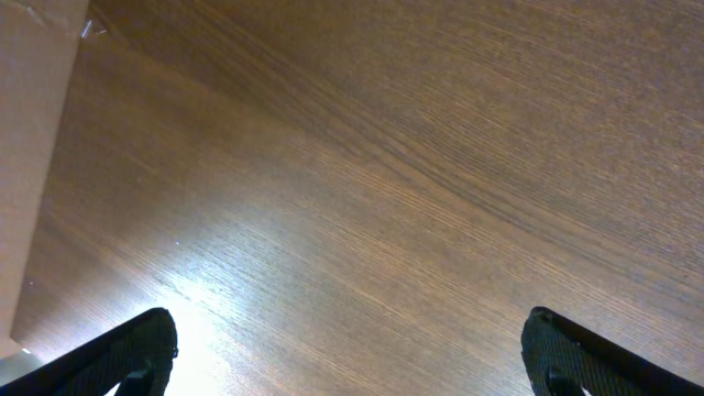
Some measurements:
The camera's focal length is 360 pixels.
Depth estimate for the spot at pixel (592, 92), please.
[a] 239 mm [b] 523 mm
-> a
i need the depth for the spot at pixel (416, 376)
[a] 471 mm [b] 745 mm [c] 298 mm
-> c
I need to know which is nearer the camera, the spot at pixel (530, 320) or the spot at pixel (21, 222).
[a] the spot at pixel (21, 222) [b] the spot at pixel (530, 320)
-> b
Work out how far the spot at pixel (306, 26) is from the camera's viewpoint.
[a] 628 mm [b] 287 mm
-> b
